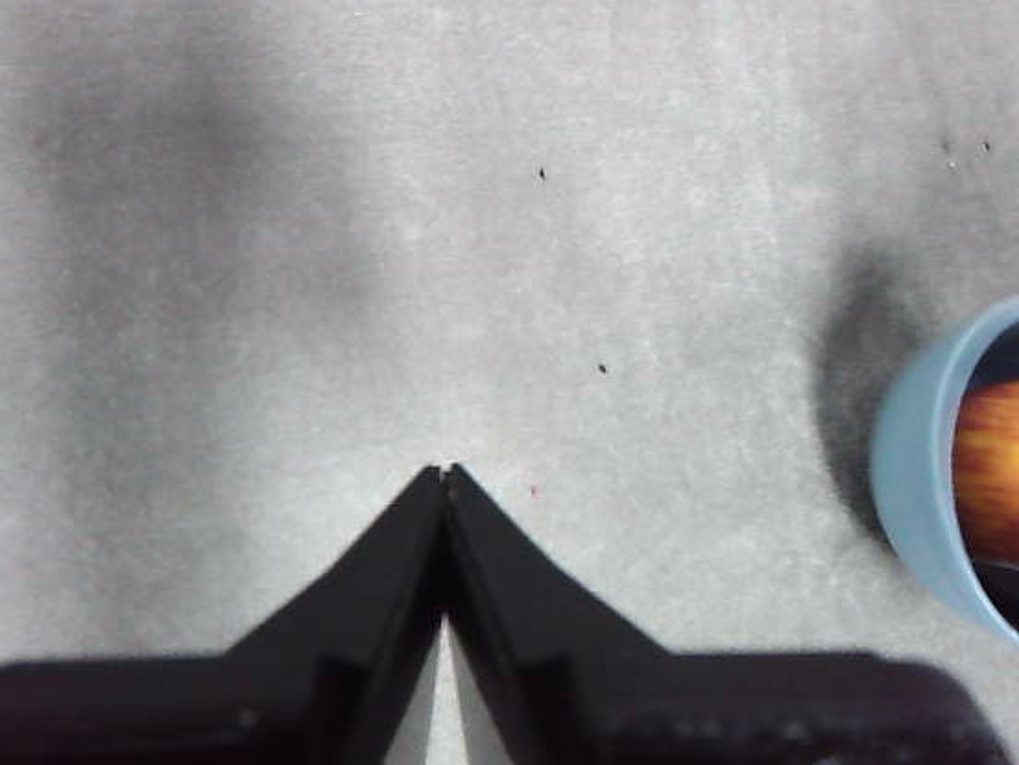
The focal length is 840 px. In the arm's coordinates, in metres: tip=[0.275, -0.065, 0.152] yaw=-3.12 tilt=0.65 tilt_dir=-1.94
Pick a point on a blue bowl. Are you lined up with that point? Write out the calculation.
Blue bowl: at (975, 353)
Going straight down, the gripper lands at: (316, 524)
Error right in the image ≈ 0.207 m
Error up in the image ≈ 0.054 m
Image right, in the arm's axes = (cos(yaw), sin(yaw)) = (cos(-3.12), sin(-3.12)) = (-1.000, -0.022)
Image up, in the arm's axes = (-sin(yaw), cos(yaw)) = (0.022, -1.000)
Move = error right · image right + error up · image up = 0.207 · (-1.000, -0.022) + 0.054 · (0.022, -1.000) = (-0.206, -0.059) m
Goal = tip + move = (0.275, -0.065) + (-0.206, -0.059) = (0.069, -0.124) m
Distance to move = √((-0.206)² + (-0.059)²) = 0.214 m
Lined up (within 0.02 m)? 0.214 ≥ 0.02, so no
